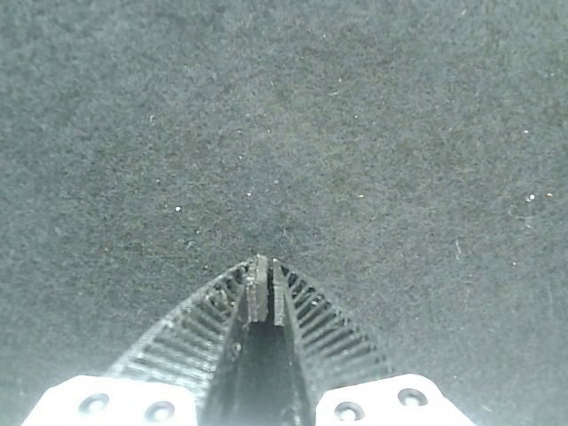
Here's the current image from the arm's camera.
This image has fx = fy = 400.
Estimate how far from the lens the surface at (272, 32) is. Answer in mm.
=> 121 mm
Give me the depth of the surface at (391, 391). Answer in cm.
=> 7.9 cm
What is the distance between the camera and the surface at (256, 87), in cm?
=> 12.2 cm
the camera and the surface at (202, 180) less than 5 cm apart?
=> no
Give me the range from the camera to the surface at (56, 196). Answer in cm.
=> 12.5 cm
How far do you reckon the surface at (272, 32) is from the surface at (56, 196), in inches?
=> 3.3 in
